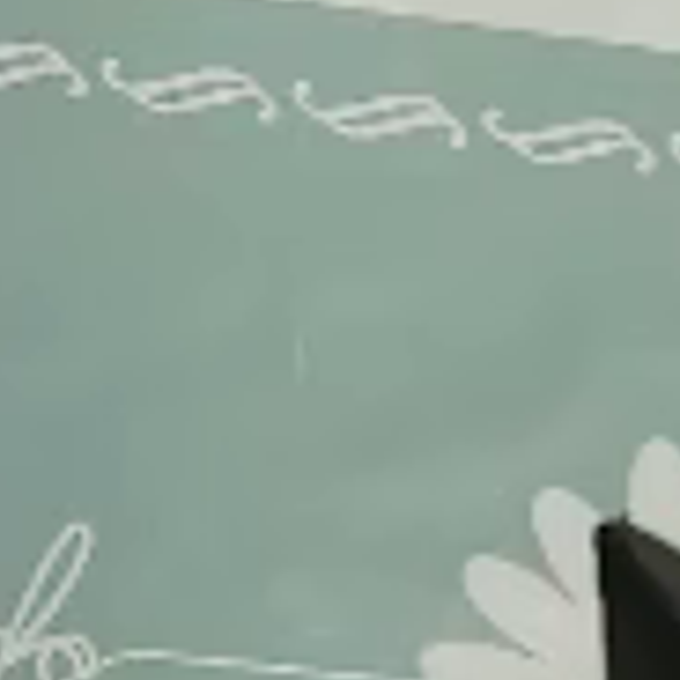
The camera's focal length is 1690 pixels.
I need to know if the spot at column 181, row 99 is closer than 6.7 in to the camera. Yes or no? no
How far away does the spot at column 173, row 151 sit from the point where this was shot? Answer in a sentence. I'd say 13.0 in.
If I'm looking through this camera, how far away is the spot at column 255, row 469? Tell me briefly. 13.8 in or so.
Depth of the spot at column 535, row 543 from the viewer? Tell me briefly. About 14.2 in.
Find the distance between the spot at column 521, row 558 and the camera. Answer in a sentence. It's 14.2 in away.
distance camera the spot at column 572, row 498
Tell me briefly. Somewhere near 14.1 in.
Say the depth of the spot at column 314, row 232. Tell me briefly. Depth: 13.2 in.
